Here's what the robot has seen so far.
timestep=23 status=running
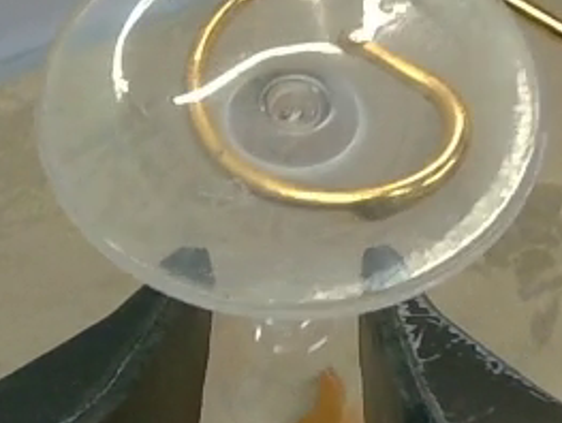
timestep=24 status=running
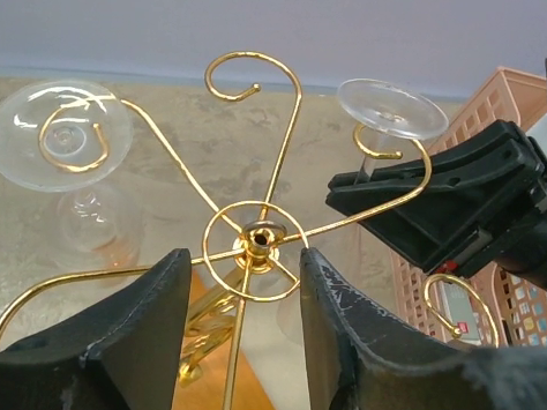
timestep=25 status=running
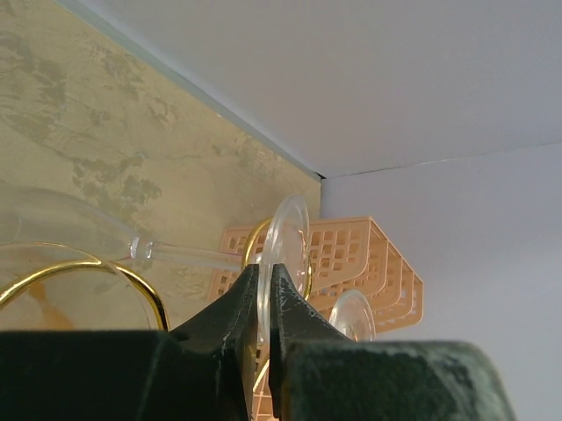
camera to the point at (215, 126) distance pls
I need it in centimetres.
62.6cm
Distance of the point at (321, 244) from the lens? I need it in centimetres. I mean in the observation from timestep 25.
49.6cm
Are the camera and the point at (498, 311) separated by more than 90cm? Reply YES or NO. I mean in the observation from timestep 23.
NO
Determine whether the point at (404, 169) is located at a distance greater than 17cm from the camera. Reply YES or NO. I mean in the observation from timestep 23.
NO
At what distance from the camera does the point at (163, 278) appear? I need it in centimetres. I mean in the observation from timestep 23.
9.5cm
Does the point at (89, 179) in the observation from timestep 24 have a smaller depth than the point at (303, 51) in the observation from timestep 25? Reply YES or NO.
YES
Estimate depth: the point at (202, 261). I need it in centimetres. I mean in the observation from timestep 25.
56.3cm
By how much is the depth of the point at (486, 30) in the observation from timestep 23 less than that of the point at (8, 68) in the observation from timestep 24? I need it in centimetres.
51.4cm
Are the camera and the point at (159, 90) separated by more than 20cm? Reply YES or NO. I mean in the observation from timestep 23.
NO
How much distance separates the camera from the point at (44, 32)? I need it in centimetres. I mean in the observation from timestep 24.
61.3cm
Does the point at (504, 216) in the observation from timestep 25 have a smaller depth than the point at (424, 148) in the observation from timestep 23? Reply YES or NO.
NO
